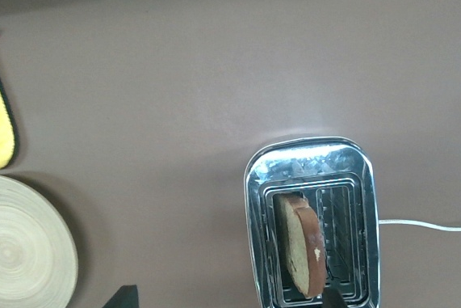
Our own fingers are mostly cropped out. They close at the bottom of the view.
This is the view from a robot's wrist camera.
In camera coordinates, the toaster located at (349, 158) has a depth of 14.0 in.
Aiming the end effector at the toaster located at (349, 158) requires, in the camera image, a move up.
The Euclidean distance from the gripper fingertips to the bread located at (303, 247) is 6.9 in.
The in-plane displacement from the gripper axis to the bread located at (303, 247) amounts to 2.5 in right and 1.1 in down.
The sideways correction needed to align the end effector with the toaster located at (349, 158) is 4.8 in right.
